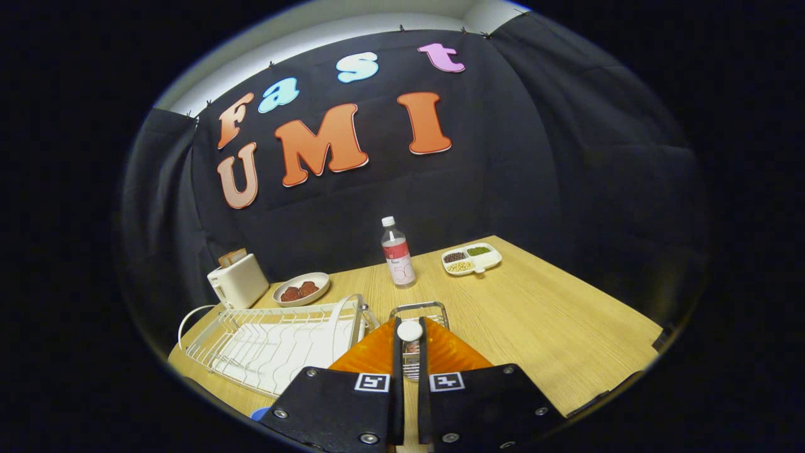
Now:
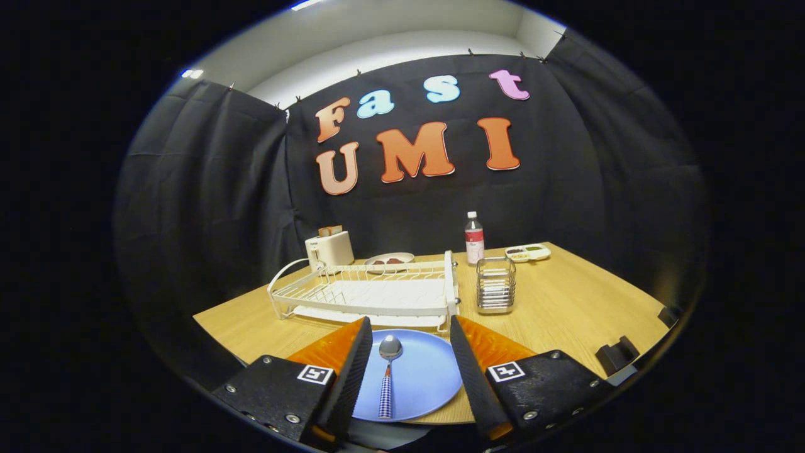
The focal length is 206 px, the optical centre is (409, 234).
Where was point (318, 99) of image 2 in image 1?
[226, 99]
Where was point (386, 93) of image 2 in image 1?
[292, 80]
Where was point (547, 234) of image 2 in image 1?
[491, 225]
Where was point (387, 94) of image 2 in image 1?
[293, 82]
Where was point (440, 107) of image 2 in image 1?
[352, 88]
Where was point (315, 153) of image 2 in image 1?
[216, 162]
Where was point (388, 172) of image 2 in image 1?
[289, 174]
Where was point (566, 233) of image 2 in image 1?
[514, 222]
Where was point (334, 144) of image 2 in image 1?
[233, 148]
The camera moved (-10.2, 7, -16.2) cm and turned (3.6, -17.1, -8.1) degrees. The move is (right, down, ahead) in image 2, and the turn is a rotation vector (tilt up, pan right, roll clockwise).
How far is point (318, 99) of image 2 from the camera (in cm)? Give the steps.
In image 1: (226, 99)
Lens distortion: too large to triangulate
Depth by eye ≈ 95.2 cm
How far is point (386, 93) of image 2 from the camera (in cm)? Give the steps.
In image 1: (292, 80)
Lens distortion: too large to triangulate
Depth by eye ≈ 85.8 cm
